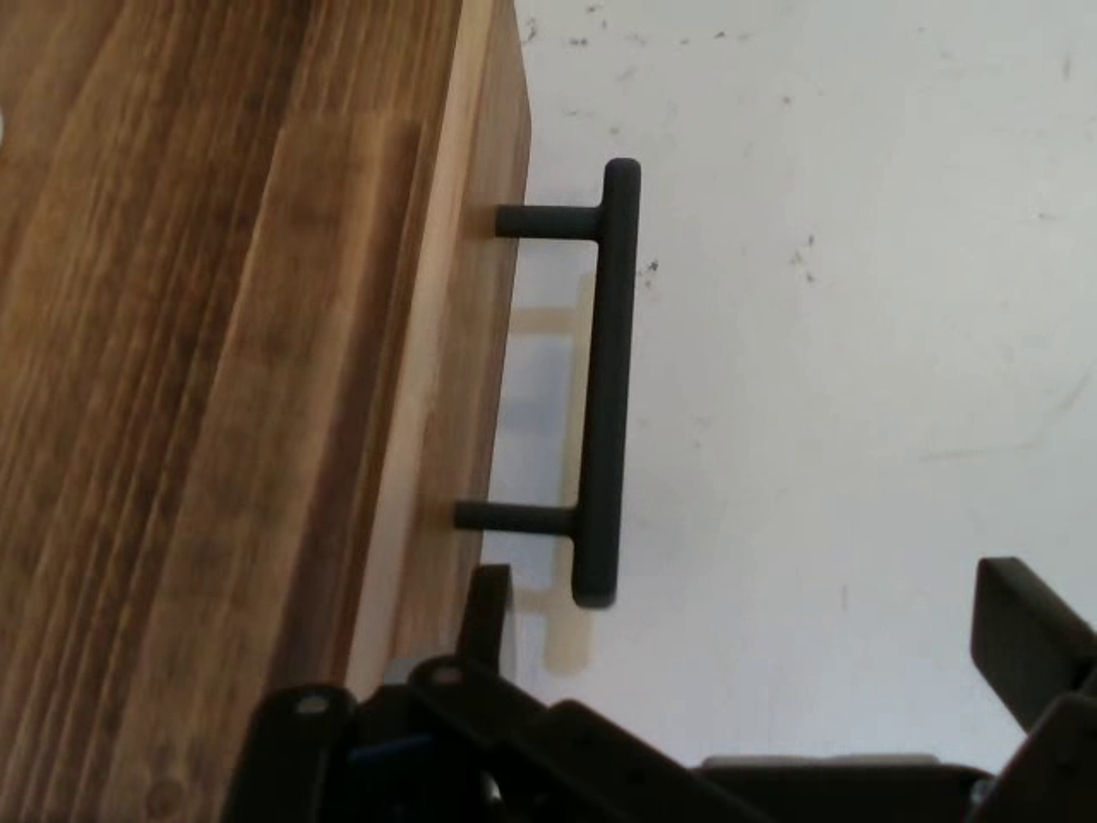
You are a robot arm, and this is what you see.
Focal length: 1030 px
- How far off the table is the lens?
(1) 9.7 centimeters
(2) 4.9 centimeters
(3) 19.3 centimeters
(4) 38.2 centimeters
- (4) 38.2 centimeters
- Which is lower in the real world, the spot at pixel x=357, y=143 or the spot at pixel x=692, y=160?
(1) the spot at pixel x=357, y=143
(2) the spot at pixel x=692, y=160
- (2) the spot at pixel x=692, y=160
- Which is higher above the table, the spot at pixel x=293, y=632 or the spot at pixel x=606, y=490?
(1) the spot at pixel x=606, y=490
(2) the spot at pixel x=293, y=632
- (2) the spot at pixel x=293, y=632
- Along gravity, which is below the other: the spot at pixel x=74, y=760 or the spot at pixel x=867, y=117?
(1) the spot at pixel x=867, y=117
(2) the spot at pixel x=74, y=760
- (1) the spot at pixel x=867, y=117
